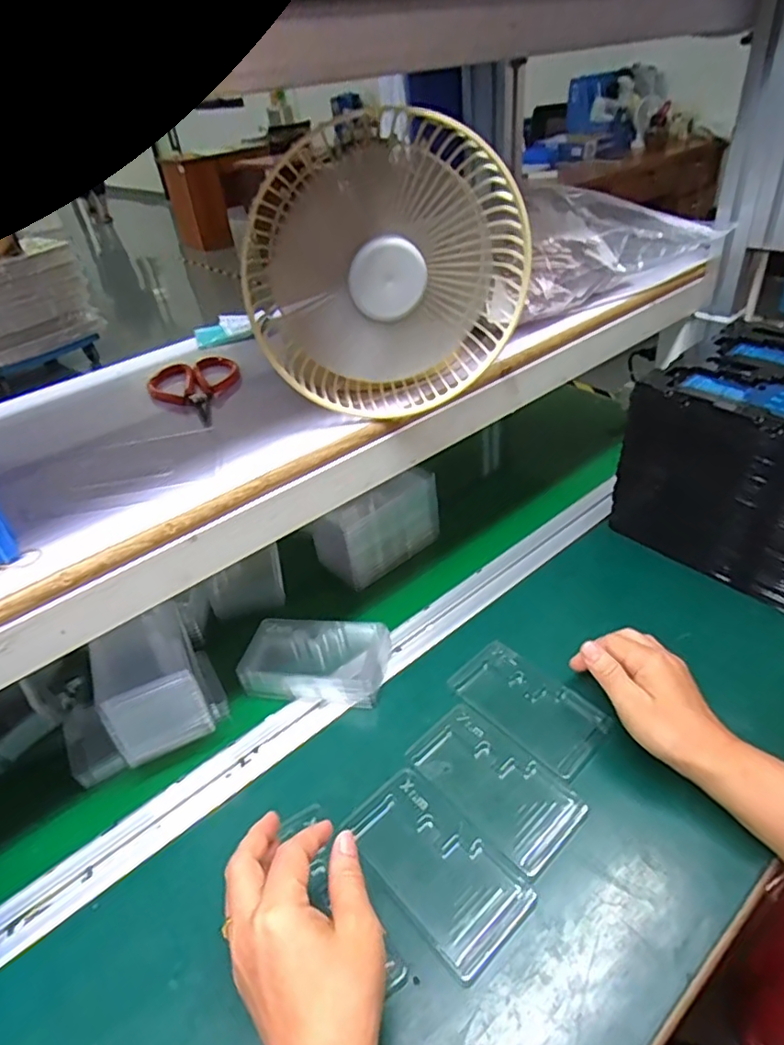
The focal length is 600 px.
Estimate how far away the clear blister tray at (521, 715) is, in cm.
51.9
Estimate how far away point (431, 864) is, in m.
0.417
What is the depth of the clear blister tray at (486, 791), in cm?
46.6
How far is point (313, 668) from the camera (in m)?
0.541
